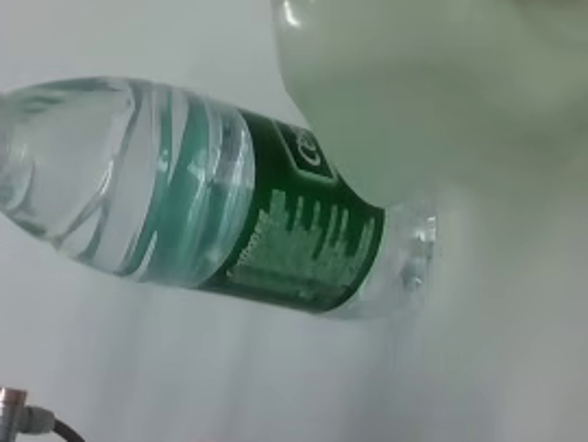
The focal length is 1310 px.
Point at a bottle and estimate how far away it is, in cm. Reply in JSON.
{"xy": [162, 183], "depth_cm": 37.5}
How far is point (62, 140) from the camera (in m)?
0.37
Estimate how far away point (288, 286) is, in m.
0.41
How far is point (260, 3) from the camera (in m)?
0.56
